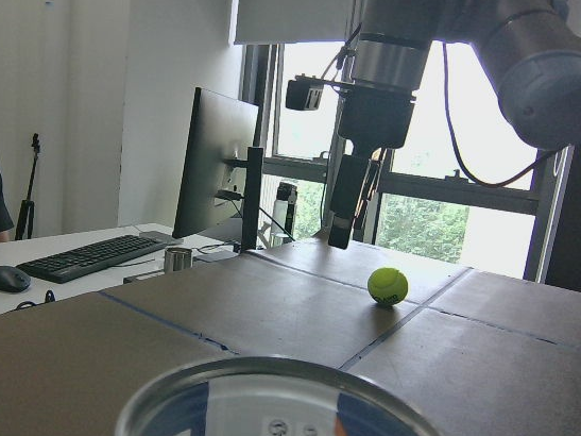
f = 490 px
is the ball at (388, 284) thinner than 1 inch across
no

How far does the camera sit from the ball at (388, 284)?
83.7 centimeters

